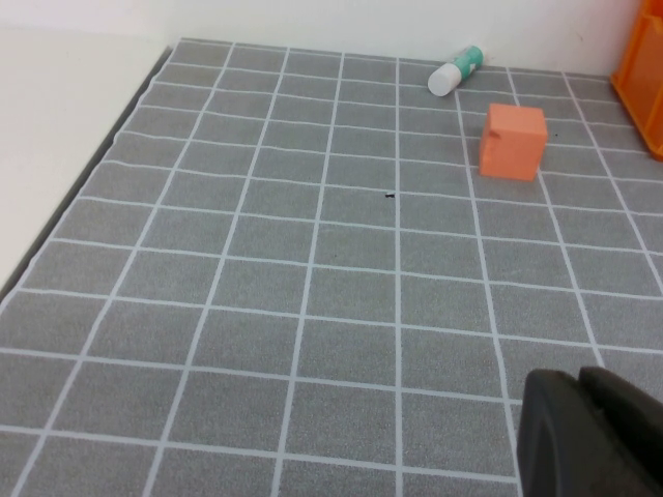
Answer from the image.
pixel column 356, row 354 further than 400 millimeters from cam No
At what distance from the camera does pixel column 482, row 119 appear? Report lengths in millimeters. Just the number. 485
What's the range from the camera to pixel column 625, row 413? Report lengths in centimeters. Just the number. 9.3
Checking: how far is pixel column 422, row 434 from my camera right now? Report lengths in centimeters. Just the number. 27.0
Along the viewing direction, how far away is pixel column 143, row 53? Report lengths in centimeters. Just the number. 54.3
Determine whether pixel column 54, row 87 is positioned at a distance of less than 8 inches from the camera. No
